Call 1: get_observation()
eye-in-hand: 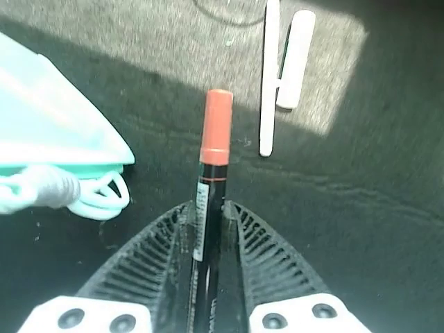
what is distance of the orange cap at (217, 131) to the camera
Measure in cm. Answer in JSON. {"result_cm": 14}
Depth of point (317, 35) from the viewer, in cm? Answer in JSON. {"result_cm": 31}
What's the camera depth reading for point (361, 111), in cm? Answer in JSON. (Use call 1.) {"result_cm": 31}
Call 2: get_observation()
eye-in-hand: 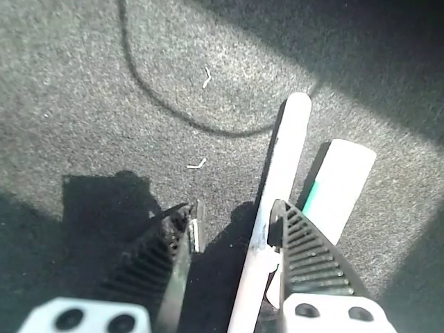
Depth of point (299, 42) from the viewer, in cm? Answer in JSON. {"result_cm": 15}
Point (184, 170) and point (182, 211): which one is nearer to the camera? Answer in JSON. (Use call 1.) {"result": "point (182, 211)"}
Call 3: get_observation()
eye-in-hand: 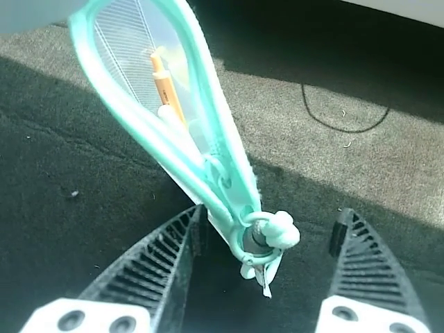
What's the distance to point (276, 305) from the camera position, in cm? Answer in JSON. {"result_cm": 27}
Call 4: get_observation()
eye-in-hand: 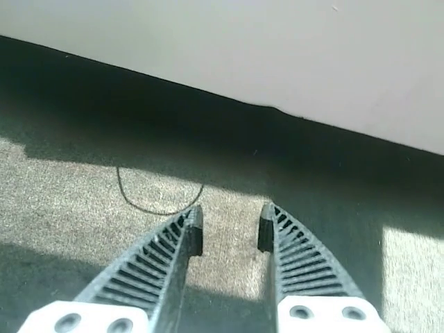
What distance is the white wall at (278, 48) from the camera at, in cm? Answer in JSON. {"result_cm": 35}
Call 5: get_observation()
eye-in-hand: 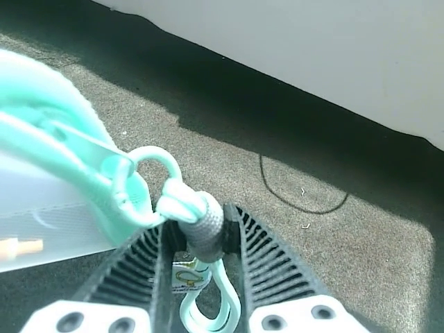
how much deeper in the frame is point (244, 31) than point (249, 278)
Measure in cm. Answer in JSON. {"result_cm": 25}
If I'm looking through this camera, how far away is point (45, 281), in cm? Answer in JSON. {"result_cm": 19}
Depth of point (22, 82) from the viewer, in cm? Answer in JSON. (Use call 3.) {"result_cm": 37}
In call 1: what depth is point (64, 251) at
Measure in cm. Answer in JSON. {"result_cm": 28}
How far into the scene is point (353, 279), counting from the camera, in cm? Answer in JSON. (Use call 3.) {"result_cm": 9}
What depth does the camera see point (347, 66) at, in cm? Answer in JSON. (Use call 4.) {"result_cm": 35}
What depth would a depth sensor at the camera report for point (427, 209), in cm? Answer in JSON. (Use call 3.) {"result_cm": 29}
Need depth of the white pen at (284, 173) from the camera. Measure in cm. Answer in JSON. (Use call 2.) {"result_cm": 15}
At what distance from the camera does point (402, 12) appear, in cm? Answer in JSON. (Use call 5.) {"result_cm": 28}
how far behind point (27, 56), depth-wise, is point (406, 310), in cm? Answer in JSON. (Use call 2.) {"result_cm": 3}
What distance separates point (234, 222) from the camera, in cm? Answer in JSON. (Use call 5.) {"result_cm": 12}
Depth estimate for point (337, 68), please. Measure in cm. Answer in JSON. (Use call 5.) {"result_cm": 33}
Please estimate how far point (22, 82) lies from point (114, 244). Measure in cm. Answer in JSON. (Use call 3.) {"result_cm": 23}
